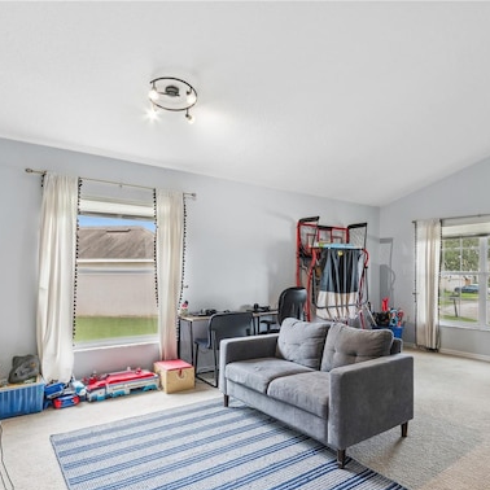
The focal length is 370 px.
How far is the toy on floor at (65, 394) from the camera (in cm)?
349.4
